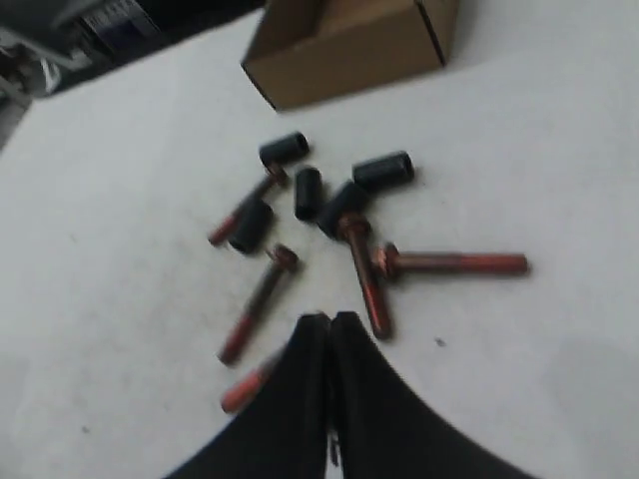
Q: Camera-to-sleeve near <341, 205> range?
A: 28.3 cm
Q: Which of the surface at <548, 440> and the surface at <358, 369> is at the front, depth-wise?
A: the surface at <358, 369>
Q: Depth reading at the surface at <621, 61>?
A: 26.2 cm
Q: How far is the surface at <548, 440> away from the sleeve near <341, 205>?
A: 15.3 cm
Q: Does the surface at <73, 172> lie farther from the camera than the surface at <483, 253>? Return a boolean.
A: true
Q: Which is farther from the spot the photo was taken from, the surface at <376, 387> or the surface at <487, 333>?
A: the surface at <487, 333>
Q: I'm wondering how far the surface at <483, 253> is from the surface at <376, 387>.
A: 16.2 cm
